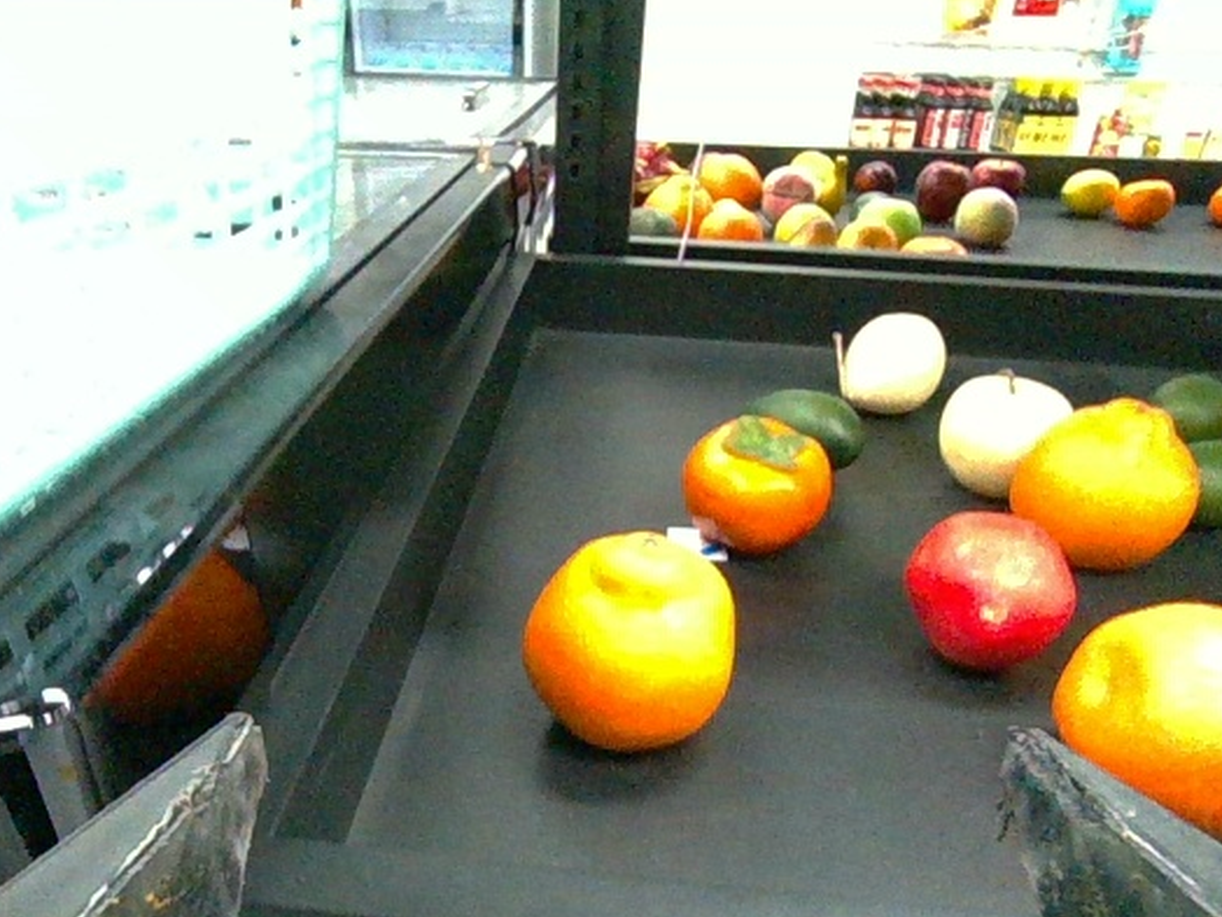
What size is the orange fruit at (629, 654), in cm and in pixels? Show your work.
Real size ~ 9.6 cm
Endpoints: (629, 533), (629, 752)
Apparent size = 752 - 533 = 219 px
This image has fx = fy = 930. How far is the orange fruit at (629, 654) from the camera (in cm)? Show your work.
Distance from the camera = focal length * real size / apparent size = 930 * 9.6 / 219 = 40.8 cm
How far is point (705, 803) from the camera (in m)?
0.394
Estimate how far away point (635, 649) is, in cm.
38.7
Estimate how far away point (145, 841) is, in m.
0.077
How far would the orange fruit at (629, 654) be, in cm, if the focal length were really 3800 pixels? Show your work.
Distance from the camera = focal length * real size / apparent size = 3800 * 9.6 / 219 = 166.6 cm
